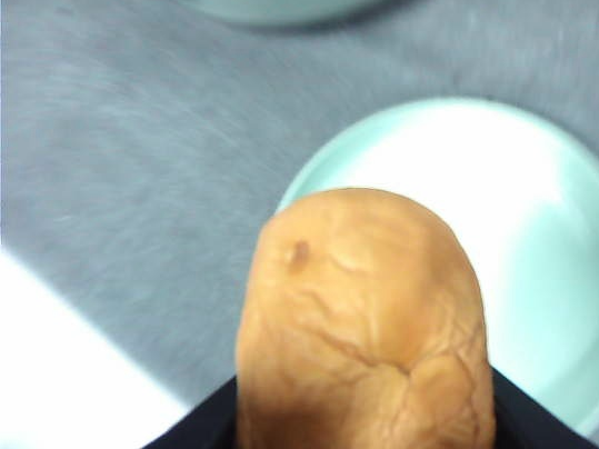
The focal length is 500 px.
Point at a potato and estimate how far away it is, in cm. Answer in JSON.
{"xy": [367, 400], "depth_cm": 8.5}
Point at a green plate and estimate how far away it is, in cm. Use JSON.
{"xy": [541, 219], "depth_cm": 28.1}
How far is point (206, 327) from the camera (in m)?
0.305
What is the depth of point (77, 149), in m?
0.332
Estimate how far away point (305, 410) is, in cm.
8.5
